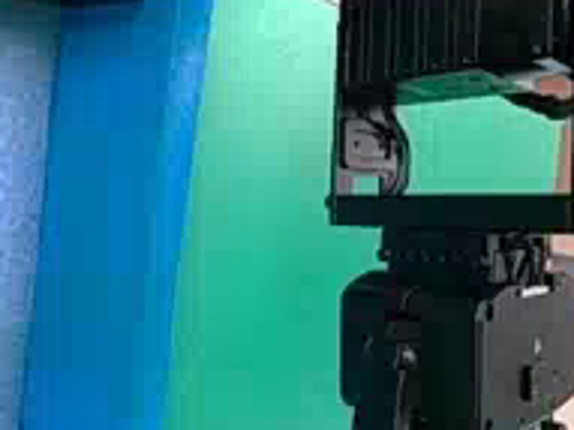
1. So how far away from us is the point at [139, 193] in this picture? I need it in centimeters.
~29.8cm.
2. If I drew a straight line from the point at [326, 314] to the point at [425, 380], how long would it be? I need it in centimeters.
~36.2cm.
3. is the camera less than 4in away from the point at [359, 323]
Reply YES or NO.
NO.
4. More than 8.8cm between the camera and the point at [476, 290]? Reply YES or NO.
YES.
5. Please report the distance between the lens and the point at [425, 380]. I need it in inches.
~7.7in.
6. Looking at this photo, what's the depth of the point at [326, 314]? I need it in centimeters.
~55.5cm.
